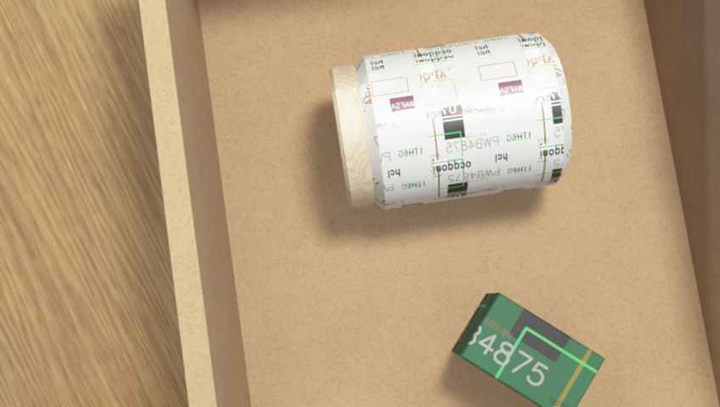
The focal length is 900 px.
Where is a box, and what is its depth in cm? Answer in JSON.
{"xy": [527, 354], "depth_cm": 48.3}
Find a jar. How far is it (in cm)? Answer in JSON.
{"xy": [452, 121], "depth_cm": 46.6}
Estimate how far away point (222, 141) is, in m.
0.552
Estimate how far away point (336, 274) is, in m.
0.543
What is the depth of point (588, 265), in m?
0.543
